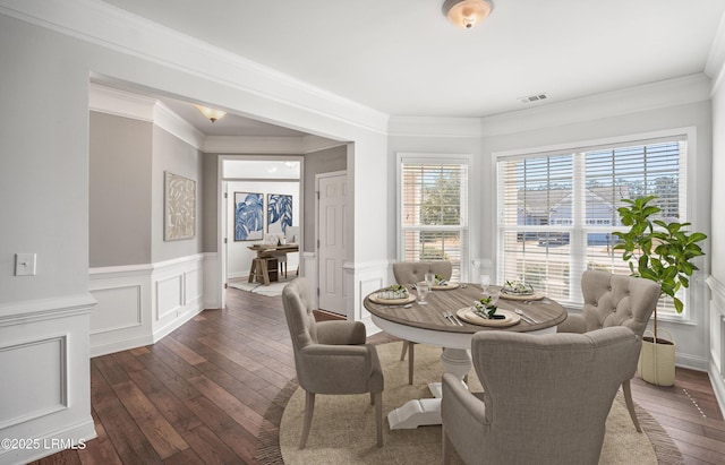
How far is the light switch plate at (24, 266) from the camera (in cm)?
190.4
